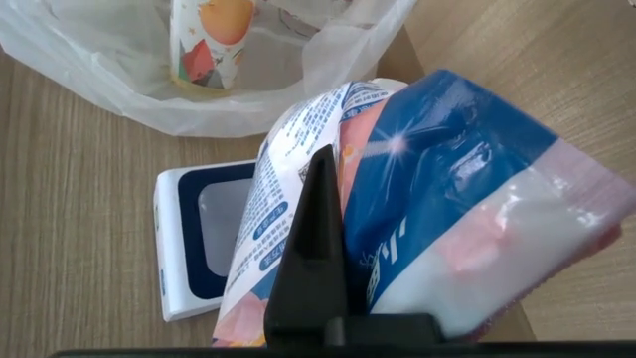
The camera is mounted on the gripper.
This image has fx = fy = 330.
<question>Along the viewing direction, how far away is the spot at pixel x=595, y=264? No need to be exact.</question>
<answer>27 cm</answer>
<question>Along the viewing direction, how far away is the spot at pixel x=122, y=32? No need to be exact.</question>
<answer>28 cm</answer>
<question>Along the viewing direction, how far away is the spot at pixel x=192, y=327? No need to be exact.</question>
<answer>22 cm</answer>
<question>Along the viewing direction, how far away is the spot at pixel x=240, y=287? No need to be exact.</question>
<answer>13 cm</answer>
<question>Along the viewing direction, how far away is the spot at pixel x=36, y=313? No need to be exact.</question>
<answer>19 cm</answer>
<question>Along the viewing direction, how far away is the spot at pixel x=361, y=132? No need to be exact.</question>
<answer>9 cm</answer>
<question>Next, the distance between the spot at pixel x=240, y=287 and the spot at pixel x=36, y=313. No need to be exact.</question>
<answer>15 cm</answer>
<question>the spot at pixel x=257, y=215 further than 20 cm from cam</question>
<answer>no</answer>
